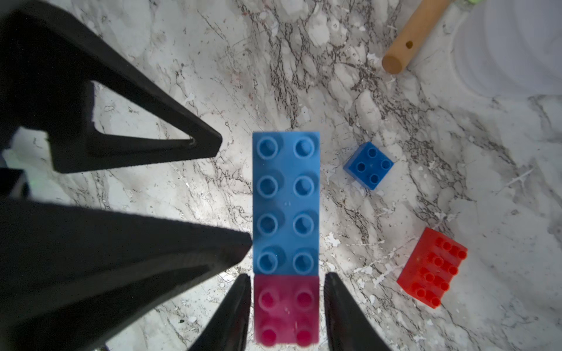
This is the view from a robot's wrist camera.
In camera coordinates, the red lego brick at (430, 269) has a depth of 188 mm.
